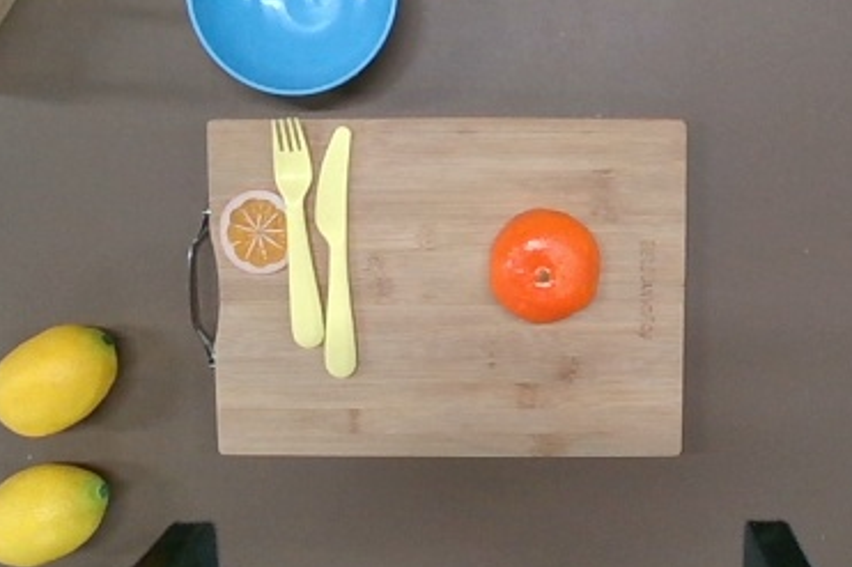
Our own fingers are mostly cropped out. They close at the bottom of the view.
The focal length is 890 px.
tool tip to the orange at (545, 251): 15.5 in
